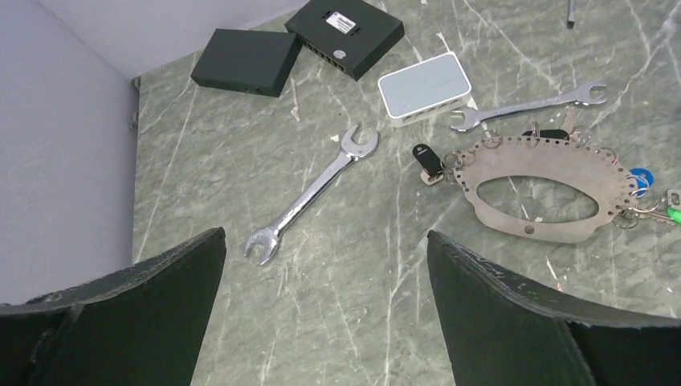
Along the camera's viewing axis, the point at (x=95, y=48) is fifty-nine centimetres out.
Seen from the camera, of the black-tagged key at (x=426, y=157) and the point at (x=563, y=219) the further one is the black-tagged key at (x=426, y=157).
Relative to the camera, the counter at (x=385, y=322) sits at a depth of thirty-seven centimetres.
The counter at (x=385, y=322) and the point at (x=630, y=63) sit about forty centimetres from each other.
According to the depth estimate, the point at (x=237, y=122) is fifty-two centimetres from the camera.
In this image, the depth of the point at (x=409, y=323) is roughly thirty-six centimetres.
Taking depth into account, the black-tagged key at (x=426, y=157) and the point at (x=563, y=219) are sixteen centimetres apart.
